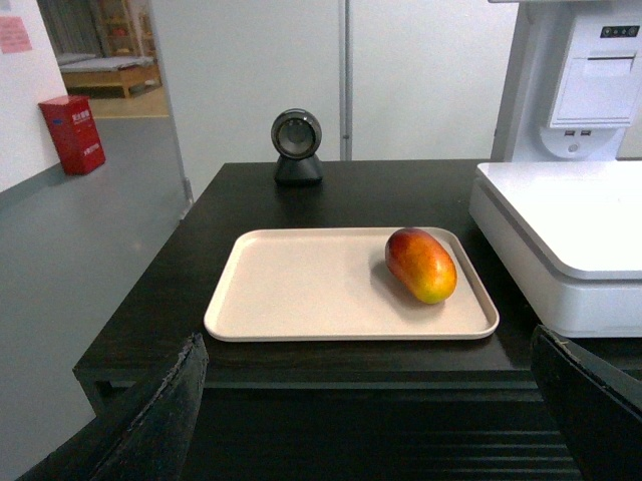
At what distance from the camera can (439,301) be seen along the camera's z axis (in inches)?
17.02

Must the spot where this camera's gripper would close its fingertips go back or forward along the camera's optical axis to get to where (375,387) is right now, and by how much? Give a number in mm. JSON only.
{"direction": "forward", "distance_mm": 280}

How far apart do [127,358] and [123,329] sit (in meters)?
0.047

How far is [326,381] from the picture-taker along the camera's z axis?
37.9 centimetres

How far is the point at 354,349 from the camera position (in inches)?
15.68

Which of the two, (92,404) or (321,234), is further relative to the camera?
(321,234)

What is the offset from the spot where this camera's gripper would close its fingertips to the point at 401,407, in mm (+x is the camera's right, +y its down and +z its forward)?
(58, 130, 287)

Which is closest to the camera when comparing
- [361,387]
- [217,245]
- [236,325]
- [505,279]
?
[361,387]

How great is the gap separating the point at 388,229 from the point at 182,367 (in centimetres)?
51.5

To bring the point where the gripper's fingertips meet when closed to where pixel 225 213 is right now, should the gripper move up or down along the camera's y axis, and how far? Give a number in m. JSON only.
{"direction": "up", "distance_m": 0.082}

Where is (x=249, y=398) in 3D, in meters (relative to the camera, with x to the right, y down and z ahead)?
(-0.080, 0.144, 0.388)

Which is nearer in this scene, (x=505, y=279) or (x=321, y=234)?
(x=505, y=279)

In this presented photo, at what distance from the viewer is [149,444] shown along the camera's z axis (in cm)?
6.6

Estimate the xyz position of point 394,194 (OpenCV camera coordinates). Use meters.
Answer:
(0.111, -0.098, 0.718)

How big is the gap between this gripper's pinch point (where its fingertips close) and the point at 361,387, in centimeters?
30.0

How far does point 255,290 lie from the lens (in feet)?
1.583

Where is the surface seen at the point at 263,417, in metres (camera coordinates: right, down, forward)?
(-0.068, 0.166, 0.397)

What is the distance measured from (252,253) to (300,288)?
111 mm

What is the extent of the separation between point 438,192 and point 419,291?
0.341 meters

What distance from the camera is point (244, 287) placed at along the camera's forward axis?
0.489m

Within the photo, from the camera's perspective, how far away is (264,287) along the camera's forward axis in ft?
1.603

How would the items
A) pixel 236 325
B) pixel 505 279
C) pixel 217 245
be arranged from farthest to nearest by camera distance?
pixel 217 245 > pixel 505 279 > pixel 236 325

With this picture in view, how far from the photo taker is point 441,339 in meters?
0.399

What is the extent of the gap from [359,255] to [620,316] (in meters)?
0.292

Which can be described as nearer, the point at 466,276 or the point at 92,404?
the point at 92,404

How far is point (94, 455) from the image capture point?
6.6 cm

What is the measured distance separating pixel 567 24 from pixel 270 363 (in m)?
0.580
